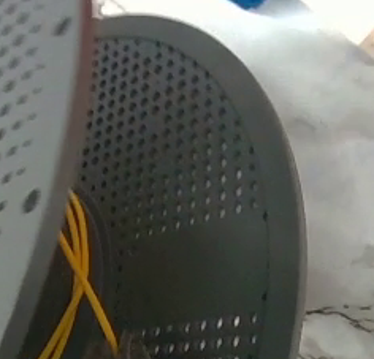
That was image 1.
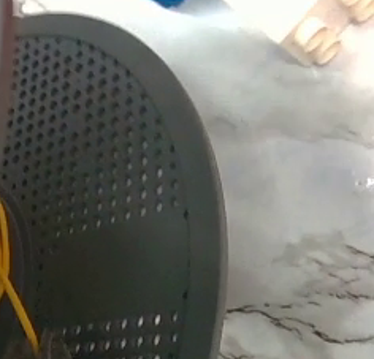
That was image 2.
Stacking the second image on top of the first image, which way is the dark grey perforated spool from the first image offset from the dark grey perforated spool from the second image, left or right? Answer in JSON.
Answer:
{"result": "right"}
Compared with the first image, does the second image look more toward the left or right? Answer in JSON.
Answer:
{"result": "right"}
